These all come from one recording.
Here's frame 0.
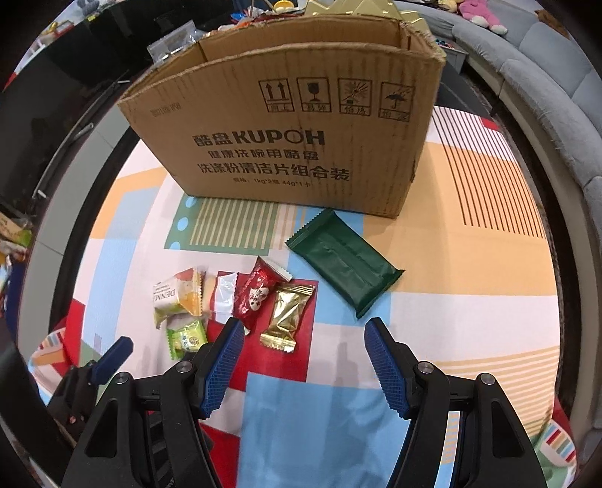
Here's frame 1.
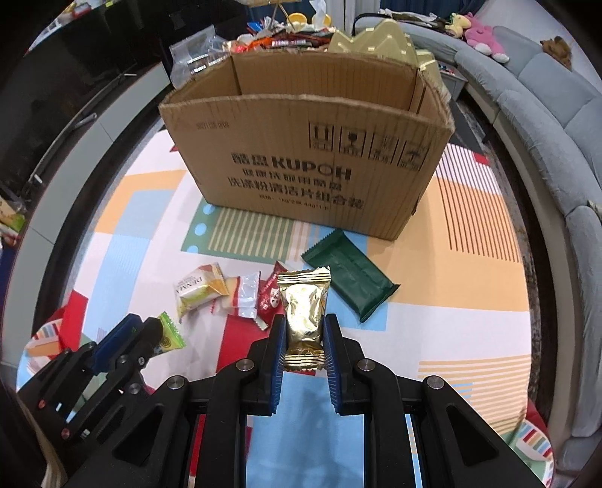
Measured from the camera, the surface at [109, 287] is 24.3 cm away.
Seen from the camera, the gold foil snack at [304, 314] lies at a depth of 11.5 cm.
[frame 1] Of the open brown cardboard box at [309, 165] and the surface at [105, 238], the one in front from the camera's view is the open brown cardboard box at [309, 165].
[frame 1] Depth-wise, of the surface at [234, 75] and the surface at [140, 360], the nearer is the surface at [140, 360].
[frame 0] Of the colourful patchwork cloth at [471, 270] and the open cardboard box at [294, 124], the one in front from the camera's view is the open cardboard box.
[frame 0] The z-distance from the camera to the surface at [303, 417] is 15.6 cm.
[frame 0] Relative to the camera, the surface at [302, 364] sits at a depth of 17.3 cm.
